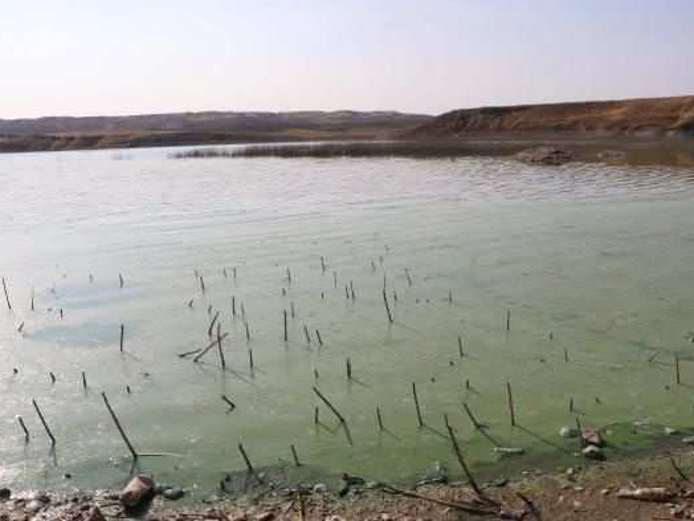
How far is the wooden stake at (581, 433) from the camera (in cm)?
567.2
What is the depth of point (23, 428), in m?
6.082
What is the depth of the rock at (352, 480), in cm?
527.0
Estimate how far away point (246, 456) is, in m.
5.359
